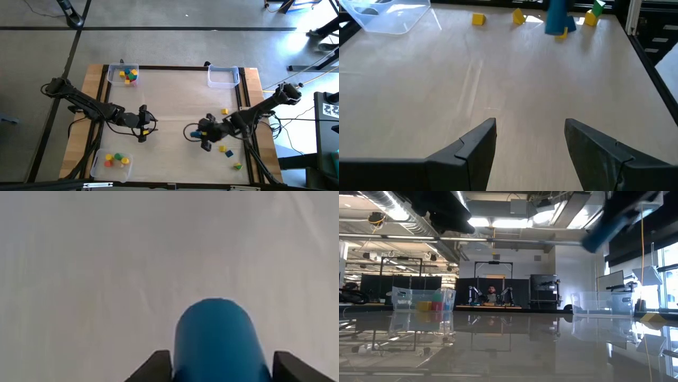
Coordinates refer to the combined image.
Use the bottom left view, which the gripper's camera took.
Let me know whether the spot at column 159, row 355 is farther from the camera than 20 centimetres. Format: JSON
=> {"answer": false}
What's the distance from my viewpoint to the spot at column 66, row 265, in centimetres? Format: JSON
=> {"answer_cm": 30.9}
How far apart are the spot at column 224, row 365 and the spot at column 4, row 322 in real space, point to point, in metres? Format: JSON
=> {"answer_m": 0.266}
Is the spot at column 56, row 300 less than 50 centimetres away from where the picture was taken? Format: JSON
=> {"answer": true}
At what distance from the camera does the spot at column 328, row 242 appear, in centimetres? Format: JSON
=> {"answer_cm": 25.9}
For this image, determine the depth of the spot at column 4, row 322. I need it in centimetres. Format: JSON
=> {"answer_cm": 30.7}
